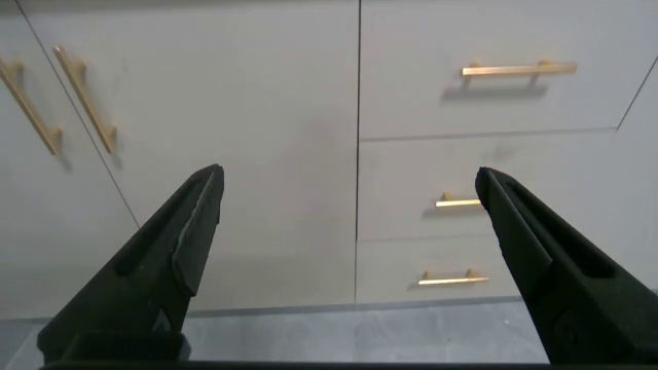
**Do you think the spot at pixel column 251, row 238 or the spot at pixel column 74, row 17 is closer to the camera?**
the spot at pixel column 74, row 17

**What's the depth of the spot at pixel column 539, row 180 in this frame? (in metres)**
approximately 0.537 meters

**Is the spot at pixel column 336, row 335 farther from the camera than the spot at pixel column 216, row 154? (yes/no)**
yes

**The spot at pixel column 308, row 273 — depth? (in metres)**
approximately 0.663 meters

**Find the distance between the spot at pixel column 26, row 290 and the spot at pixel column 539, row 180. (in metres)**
approximately 1.015 meters

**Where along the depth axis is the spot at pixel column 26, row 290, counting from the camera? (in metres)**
approximately 0.711 meters

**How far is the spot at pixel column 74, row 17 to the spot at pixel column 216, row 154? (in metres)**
approximately 0.218 meters

